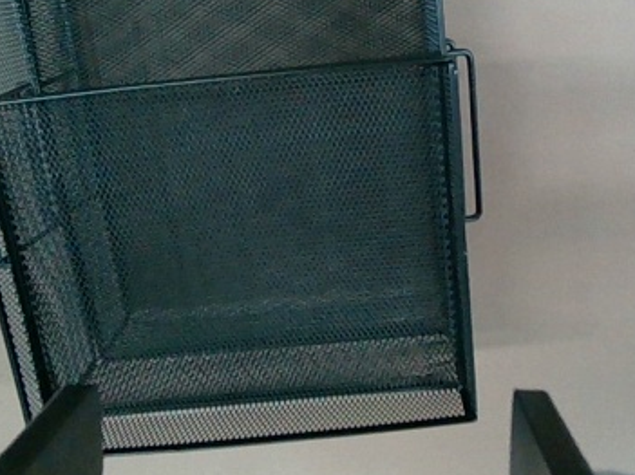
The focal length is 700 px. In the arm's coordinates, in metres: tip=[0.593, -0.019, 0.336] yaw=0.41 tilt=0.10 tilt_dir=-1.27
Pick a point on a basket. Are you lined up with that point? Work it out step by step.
Basket: pixel (207, 145)
Spot straight below the gripper: (343, 134)
Gap right in the image ≈ -0.095 m
Gap up in the image ≈ -0.006 m
Image right, in the arm's axes = (cos(yaw), sin(yaw)) = (cos(0.41), sin(0.41)) = (0.917, 0.399)
Image up, in the arm's axes = (-sin(yaw), cos(yaw)) = (-0.399, 0.917)
Move = gap right × image right + gap up × image up = -0.095 × (0.917, 0.399) + (-0.006) × (-0.399, 0.917) = (-0.085, -0.043) m
New position = tip + move = (0.593, -0.019) + (-0.085, -0.043) = (0.508, -0.062) m
Distance to move = √((-0.085)² + (-0.043)²) = 0.095 m
Lined up (within 0.02 m)? 0.095 ≥ 0.02, so no
